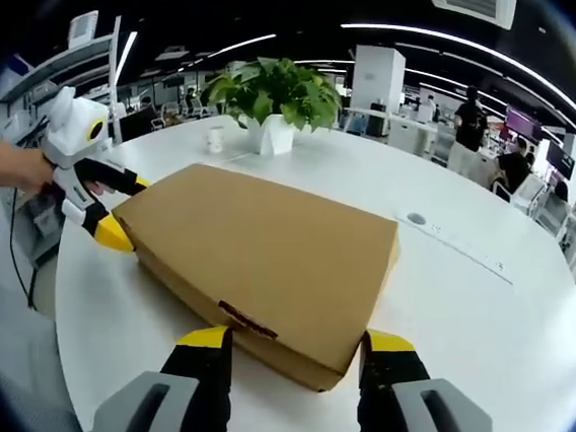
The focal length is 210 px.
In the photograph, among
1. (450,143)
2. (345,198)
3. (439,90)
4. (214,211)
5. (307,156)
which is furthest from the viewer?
(439,90)

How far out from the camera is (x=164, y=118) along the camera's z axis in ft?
14.40

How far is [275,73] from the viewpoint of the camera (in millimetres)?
460

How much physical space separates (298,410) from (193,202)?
8.26 inches

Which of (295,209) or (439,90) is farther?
(439,90)

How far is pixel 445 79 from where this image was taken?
392.4 centimetres

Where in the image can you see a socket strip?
[448, 242]

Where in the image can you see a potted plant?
(271, 95)

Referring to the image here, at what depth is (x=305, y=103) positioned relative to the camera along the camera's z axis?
0.52m

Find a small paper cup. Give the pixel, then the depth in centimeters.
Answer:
(214, 138), 62.8 centimeters

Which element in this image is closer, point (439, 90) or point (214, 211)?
point (214, 211)

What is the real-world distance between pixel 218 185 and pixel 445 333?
0.31 meters

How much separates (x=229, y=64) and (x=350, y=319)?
7313 mm

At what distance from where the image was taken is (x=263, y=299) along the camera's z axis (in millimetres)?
110

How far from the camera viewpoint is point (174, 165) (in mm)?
573

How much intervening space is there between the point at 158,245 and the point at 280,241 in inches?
3.71

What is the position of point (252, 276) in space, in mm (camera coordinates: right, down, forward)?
(-22, 36, 123)

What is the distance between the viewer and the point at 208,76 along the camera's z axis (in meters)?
5.17

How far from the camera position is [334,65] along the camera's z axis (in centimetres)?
503.3

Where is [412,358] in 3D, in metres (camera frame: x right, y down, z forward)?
(0.053, 0.060, 0.065)
